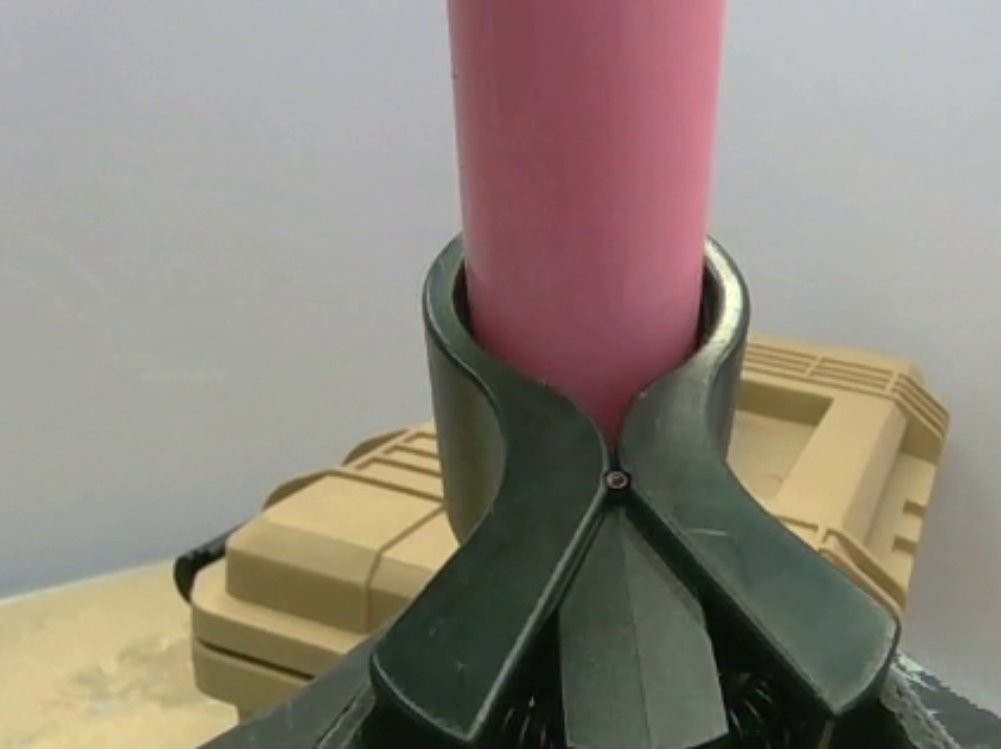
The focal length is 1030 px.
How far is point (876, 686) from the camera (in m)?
0.098
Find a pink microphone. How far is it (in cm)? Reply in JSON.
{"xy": [584, 1], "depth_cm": 10.4}
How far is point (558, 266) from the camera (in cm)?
12.2
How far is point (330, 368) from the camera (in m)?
0.862
